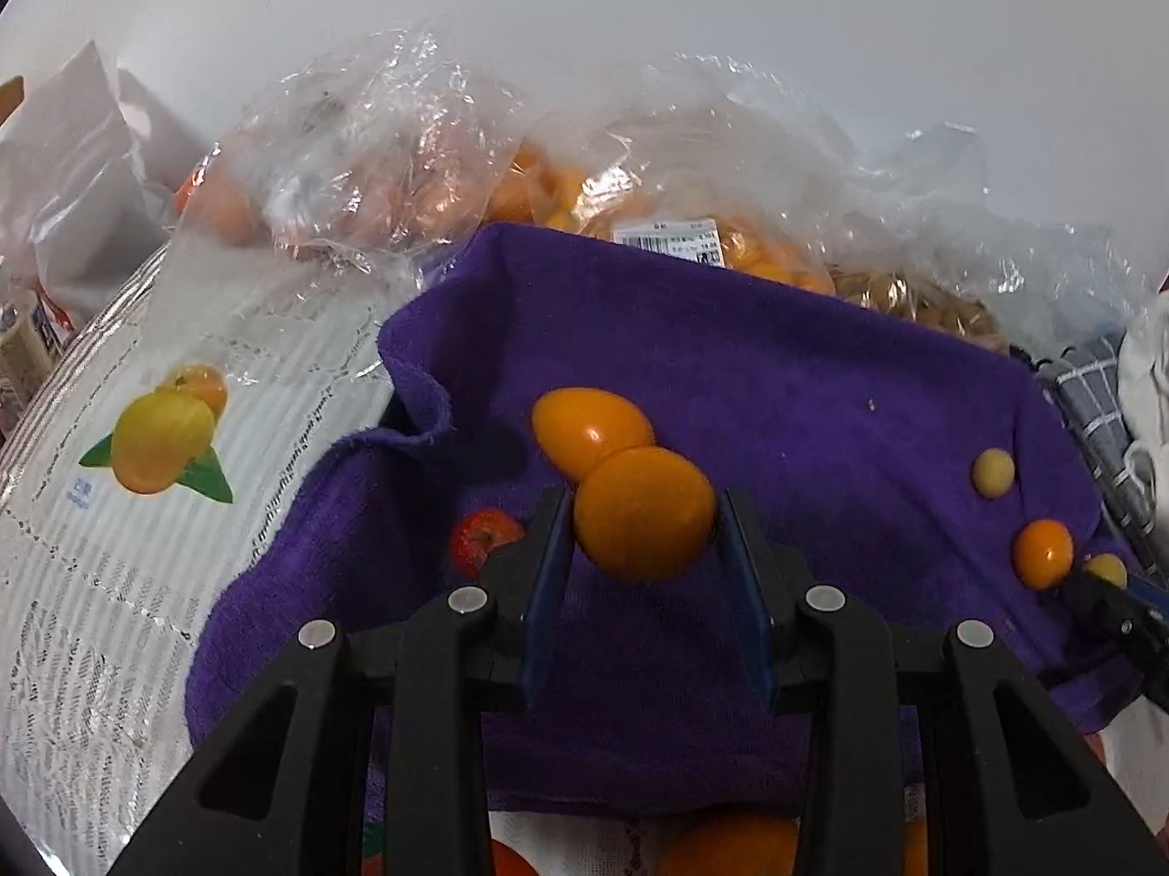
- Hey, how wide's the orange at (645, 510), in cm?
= 3.0
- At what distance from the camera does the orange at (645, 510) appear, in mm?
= 103
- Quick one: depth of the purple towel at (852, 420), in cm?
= 22.9
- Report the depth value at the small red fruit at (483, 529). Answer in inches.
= 5.1
